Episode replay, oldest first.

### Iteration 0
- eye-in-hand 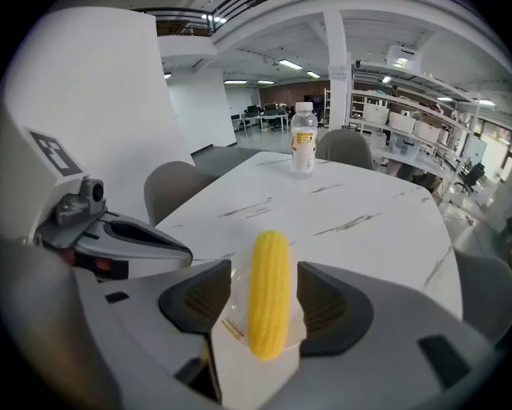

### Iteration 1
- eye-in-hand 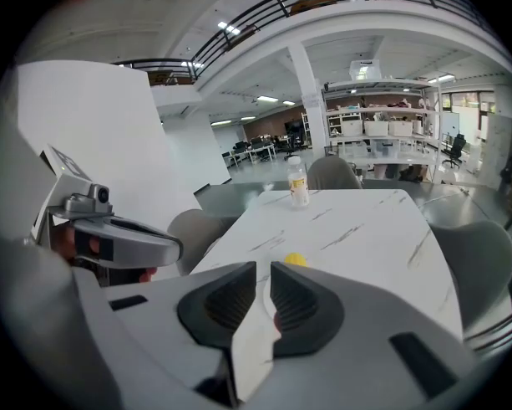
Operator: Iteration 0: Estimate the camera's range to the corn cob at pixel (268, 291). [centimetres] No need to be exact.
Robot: 11 cm
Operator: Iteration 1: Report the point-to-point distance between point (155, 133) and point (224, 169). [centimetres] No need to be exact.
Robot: 415 cm
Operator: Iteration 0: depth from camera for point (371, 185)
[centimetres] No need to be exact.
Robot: 27 cm
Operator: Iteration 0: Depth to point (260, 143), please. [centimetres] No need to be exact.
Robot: 394 cm
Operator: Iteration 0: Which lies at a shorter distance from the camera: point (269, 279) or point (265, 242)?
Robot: point (269, 279)
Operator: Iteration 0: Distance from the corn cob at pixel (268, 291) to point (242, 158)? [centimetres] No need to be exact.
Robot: 307 cm
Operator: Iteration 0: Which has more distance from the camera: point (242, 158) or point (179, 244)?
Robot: point (242, 158)
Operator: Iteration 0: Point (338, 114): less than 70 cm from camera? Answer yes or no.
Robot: no
